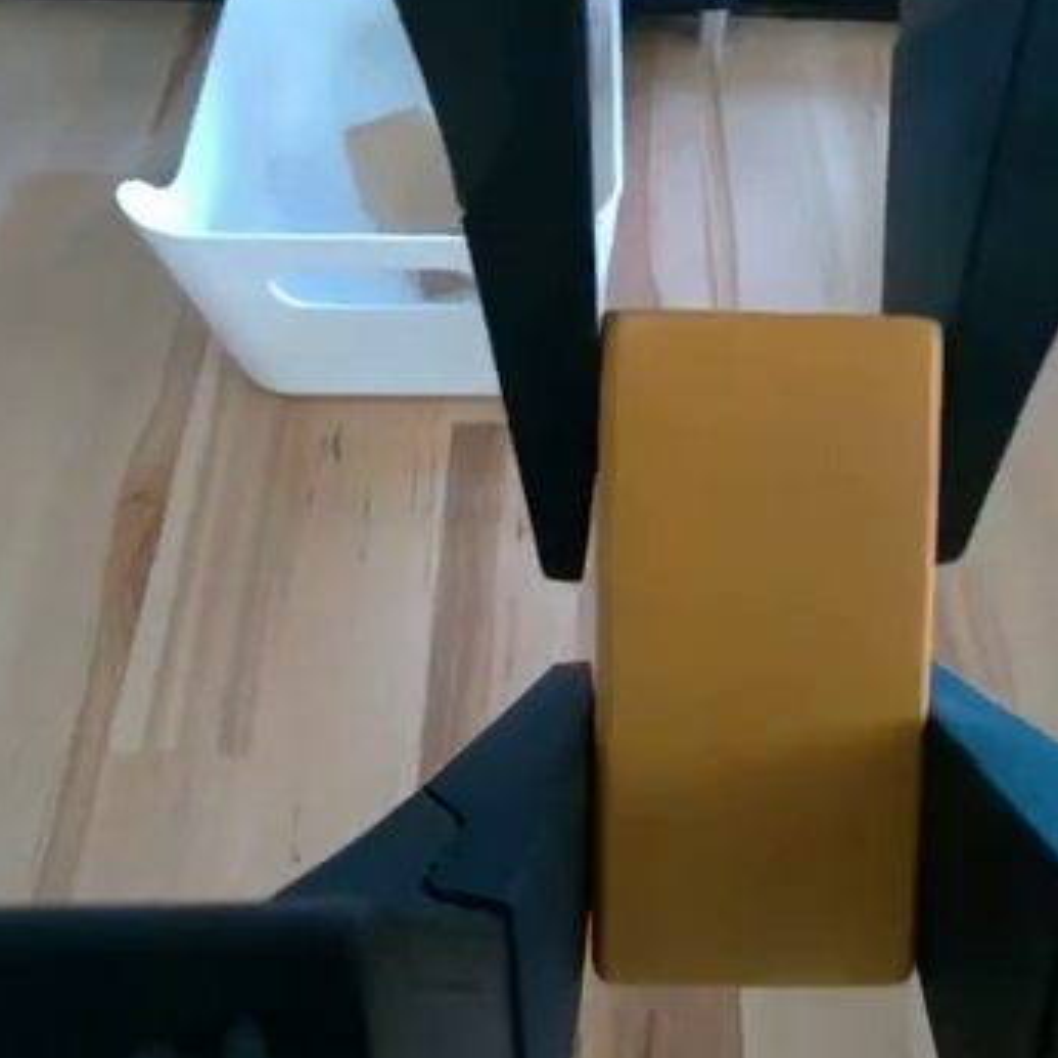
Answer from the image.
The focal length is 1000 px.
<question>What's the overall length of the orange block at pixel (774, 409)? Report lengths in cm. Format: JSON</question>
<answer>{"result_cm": 5.9}</answer>
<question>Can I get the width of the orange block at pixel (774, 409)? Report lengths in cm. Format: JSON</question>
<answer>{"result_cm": 2.9}</answer>
